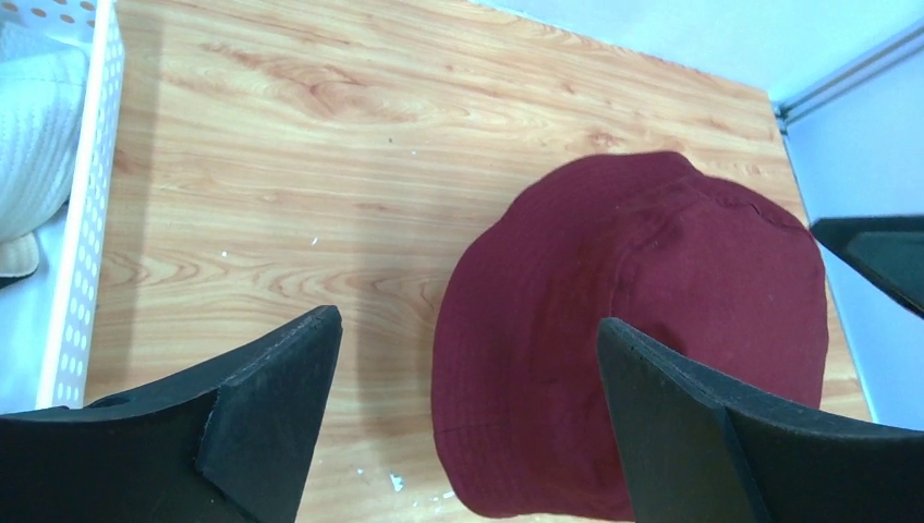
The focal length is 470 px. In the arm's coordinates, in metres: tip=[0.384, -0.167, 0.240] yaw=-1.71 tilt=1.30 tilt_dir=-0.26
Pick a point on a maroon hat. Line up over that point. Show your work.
Maroon hat: pixel (636, 240)
Where the gripper would land: (346, 401)
Gap right in the image ≈ 0.086 m
Gap up in the image ≈ 0.052 m
Image right, in the arm's axes = (cos(yaw), sin(yaw)) = (cos(-1.71), sin(-1.71)) = (-0.139, -0.990)
Image up, in the arm's axes = (-sin(yaw), cos(yaw)) = (0.990, -0.139)
Move = gap right × image right + gap up × image up = 0.086 × (-0.139, -0.990) + 0.052 × (0.990, -0.139) = (0.040, -0.092) m
Target = tip + move = (0.384, -0.167) + (0.040, -0.092) = (0.424, -0.259) m
Distance to move = √(0.040² + (-0.092)²) = 0.100 m
Lined up before moving (within 0.02 m)? 0.100 ≥ 0.02, so no
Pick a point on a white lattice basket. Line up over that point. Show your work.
White lattice basket: pixel (65, 289)
Where the gripper would land: (346, 401)
Gap right in the image ≈ -0.154 m
Gap up in the image ≈ 0.032 m
Image right, in the arm's axes = (cos(yaw), sin(yaw)) = (cos(-1.71), sin(-1.71)) = (-0.139, -0.990)
Image up, in the arm's axes = (-sin(yaw), cos(yaw)) = (0.990, -0.139)
Move = gap right × image right + gap up × image up = -0.154 × (-0.139, -0.990) + 0.032 × (0.990, -0.139) = (0.053, 0.148) m
Target = tip + move = (0.384, -0.167) + (0.053, 0.148) = (0.437, -0.019) m
Distance to move = √(0.053² + 0.148²) = 0.157 m
Lined up before moving (within 0.02 m)? 0.157 ≥ 0.02, so no
